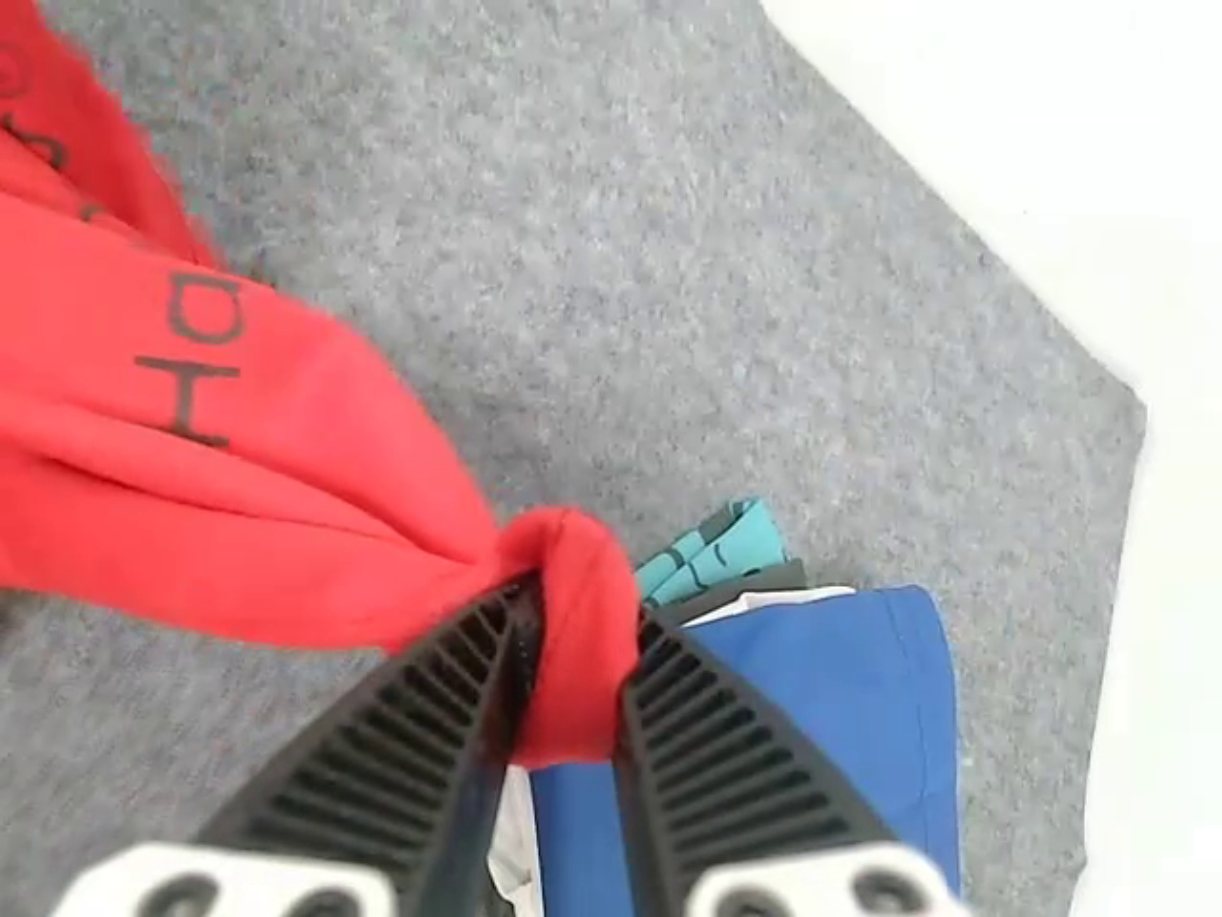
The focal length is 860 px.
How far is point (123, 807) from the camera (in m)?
0.246
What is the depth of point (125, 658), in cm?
25.1
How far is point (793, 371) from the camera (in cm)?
41.5
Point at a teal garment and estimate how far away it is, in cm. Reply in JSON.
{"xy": [736, 543], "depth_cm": 36.0}
